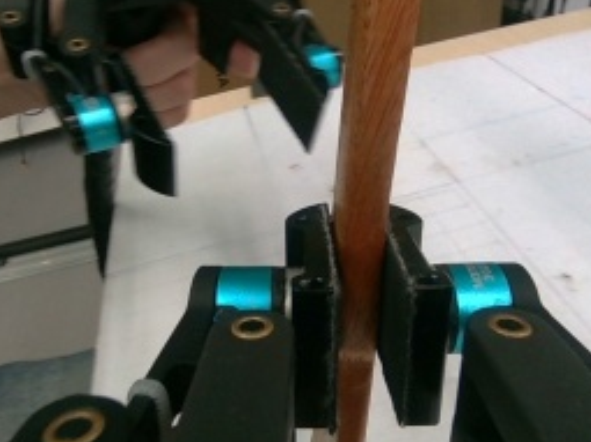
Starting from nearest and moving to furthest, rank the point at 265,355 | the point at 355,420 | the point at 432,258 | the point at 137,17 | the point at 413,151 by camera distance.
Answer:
the point at 265,355, the point at 355,420, the point at 137,17, the point at 432,258, the point at 413,151

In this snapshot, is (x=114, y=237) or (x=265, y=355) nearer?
(x=265, y=355)

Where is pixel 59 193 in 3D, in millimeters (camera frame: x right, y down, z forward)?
(-792, -93, 1686)

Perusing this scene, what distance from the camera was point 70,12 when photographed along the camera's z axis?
0.160 m

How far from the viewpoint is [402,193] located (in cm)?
35.1

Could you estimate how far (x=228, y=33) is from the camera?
0.641 feet

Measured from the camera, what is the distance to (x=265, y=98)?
0.550 metres

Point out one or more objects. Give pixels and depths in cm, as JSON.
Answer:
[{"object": "spatula handle", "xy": [378, 91], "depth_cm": 7.6}]

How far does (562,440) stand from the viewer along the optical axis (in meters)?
0.047

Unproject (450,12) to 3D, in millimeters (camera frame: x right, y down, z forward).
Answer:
(566, -761, 1839)

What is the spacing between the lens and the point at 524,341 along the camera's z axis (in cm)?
6.4

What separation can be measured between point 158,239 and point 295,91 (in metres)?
0.217

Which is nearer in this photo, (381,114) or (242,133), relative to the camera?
(381,114)

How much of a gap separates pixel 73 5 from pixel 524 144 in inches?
12.76

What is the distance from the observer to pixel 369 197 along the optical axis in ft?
0.276

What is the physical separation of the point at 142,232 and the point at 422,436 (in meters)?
0.238

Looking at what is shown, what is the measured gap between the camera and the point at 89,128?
148 mm
